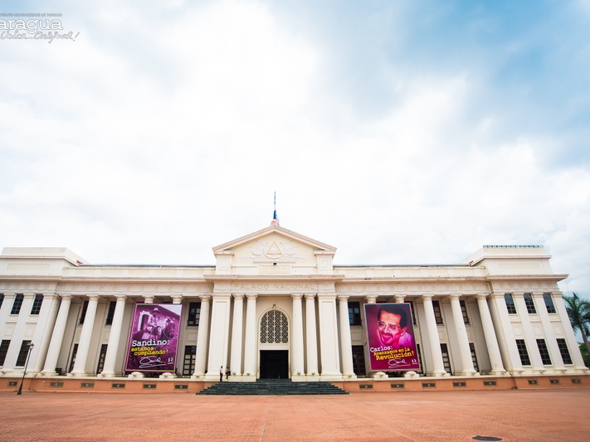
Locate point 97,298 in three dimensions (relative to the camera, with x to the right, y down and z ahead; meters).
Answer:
(-16.58, 6.52, 27.42)

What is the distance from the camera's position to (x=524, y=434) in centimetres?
644

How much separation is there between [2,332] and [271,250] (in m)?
22.6

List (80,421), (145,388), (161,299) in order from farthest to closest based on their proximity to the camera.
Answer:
(161,299) > (145,388) > (80,421)

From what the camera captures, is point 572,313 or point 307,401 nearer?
point 307,401

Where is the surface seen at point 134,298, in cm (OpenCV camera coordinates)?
(-1402, 683, 2857)

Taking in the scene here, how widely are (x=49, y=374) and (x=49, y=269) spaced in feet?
27.6

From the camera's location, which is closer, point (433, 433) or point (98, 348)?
point (433, 433)

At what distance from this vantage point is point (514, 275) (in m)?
28.8

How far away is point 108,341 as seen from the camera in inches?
1075

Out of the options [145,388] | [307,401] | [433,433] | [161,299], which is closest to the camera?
[433,433]

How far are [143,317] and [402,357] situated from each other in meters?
20.1

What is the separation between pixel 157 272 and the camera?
28457mm

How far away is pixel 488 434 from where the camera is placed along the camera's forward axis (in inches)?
254

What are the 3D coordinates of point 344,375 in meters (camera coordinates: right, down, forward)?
(3.69, 11.59, 25.26)

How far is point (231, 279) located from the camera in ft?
87.7

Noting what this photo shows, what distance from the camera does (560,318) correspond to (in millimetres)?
28080

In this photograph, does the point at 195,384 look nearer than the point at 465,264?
Yes

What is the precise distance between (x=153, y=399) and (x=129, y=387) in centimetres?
831

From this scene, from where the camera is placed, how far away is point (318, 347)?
27.0 metres

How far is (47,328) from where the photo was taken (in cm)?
2625

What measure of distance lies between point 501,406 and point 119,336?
2686 cm

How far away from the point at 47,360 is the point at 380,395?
981 inches
